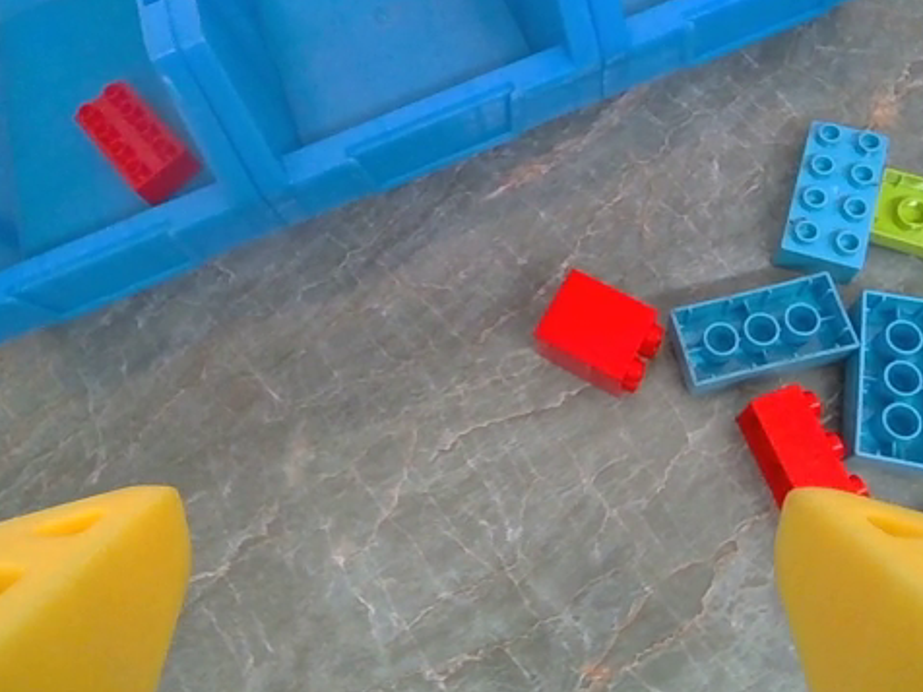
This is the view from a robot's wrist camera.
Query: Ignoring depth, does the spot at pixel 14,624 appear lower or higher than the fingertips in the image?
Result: Lower
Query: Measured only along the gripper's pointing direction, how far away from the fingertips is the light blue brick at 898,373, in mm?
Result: Roughly 167 millimetres
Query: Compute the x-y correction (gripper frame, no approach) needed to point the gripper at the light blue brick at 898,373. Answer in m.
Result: 0.16 metres to the right; 0.10 metres down
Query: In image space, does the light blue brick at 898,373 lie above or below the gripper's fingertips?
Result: Above
